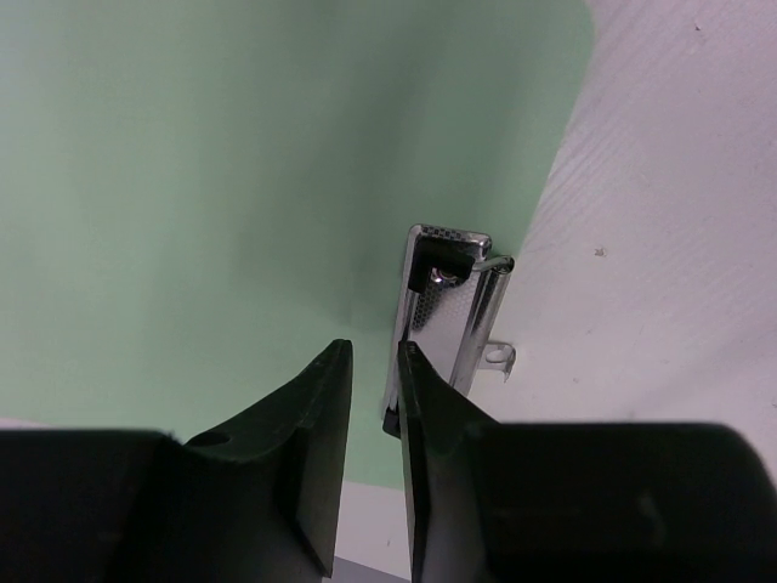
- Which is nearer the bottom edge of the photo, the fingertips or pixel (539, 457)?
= Pixel (539, 457).
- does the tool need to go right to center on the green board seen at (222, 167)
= Nope.
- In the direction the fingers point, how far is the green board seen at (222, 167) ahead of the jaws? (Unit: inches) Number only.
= 1.1
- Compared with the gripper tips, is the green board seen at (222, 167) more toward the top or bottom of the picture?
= Top.
